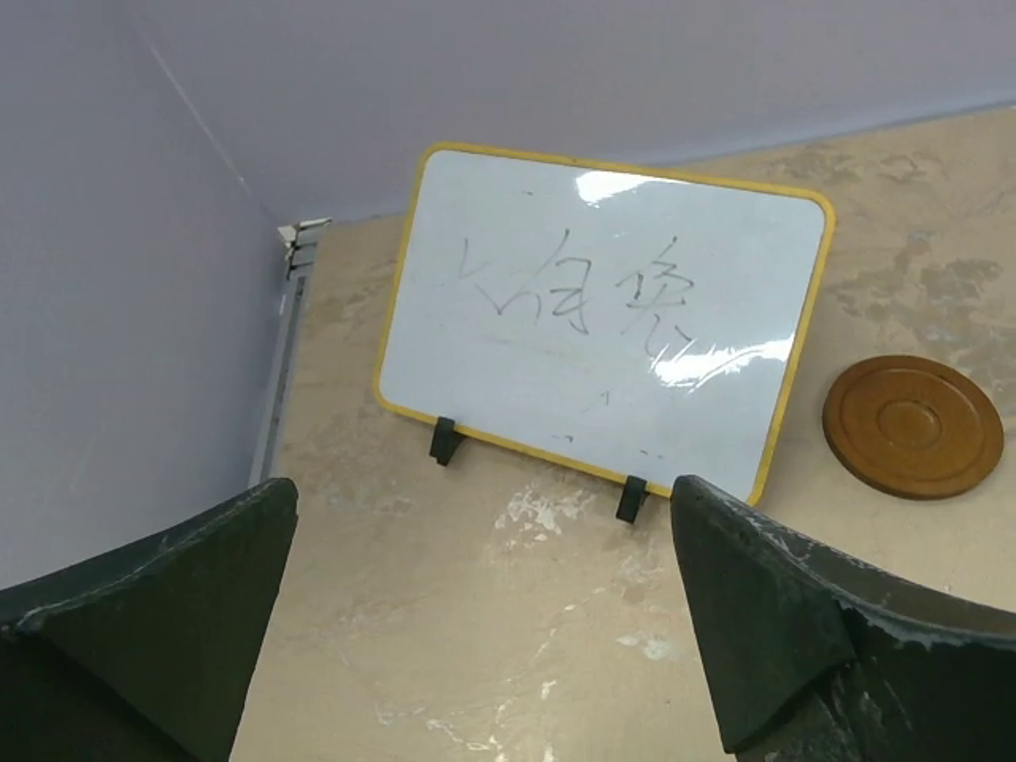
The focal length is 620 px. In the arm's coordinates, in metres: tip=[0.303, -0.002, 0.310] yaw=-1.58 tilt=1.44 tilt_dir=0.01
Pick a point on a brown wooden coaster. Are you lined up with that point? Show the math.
Brown wooden coaster: at (912, 427)
Where the gripper would land if lowered straight down: (592, 687)
Gap right in the picture ≈ 0.236 m
Gap up in the picture ≈ 0.152 m
Picture right, in the arm's axes = (cos(yaw), sin(yaw)) = (cos(-1.58), sin(-1.58)) = (-0.009, -1.000)
Picture up, in the arm's axes = (-sin(yaw), cos(yaw)) = (1.000, -0.009)
Move = gap right × picture right + gap up × picture up = 0.236 × (-0.009, -1.000) + 0.152 × (1.000, -0.009) = (0.150, -0.237) m
New position = tip + move = (0.303, -0.002) + (0.150, -0.237) = (0.453, -0.239) m
Distance to move = √(0.150² + (-0.237)²) = 0.280 m
Lined up (within 0.02 m)? 0.280 ≥ 0.02, so no
